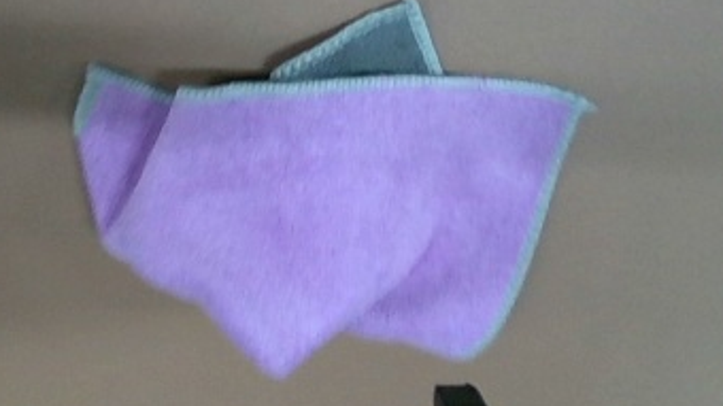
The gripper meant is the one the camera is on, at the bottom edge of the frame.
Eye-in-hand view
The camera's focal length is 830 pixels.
**Question:** Is the purple cloth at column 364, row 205 left or right of the robot hand?
**Answer:** right

**Question:** How far ahead along the tool axis is the purple cloth from the TCP? Round it. Don't use digits.
**Answer:** seventeen centimetres

